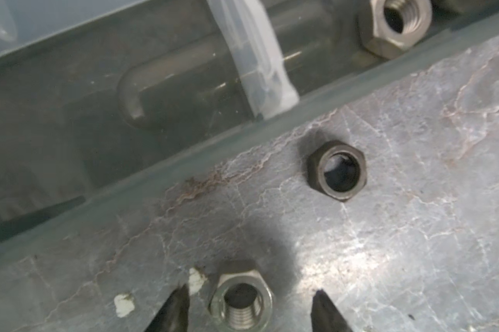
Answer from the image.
[request] Would someone who claims the box located at (63, 125) lies right of the image centre be mistaken?
[reply] yes
[request] In a horizontally flipped, selfie-style version of this photo, is the box located at (63, 125) on the left or right?
[reply] right
